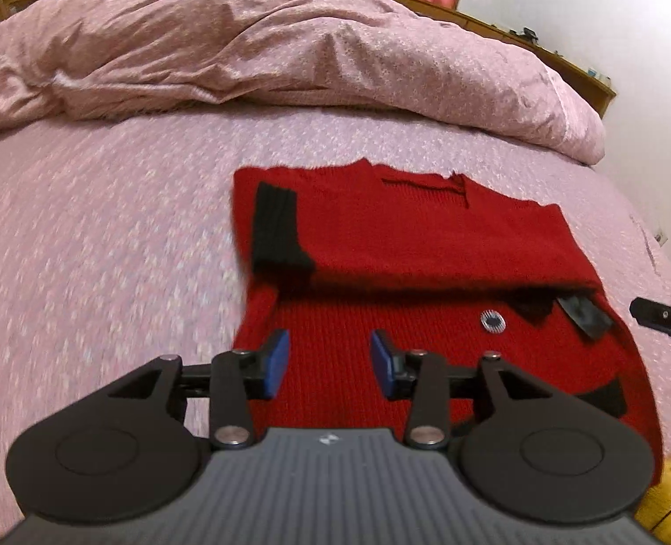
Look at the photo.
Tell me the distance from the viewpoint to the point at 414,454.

Around 2.2 inches

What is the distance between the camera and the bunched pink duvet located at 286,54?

Around 16.8 inches

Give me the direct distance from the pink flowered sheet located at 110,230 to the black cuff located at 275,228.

Around 6.8 inches

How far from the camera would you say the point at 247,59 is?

Around 17.0 inches

